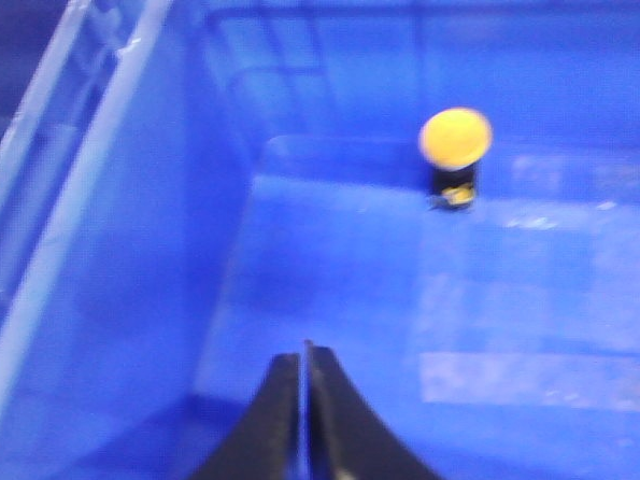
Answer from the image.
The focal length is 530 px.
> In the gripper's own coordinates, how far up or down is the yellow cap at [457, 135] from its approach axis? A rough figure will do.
2 centimetres up
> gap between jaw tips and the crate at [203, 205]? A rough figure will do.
26 centimetres
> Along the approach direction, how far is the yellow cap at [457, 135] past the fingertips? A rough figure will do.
22 centimetres
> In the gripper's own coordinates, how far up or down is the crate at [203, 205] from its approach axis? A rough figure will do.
3 centimetres down
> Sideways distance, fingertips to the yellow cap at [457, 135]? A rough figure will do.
9 centimetres to the right
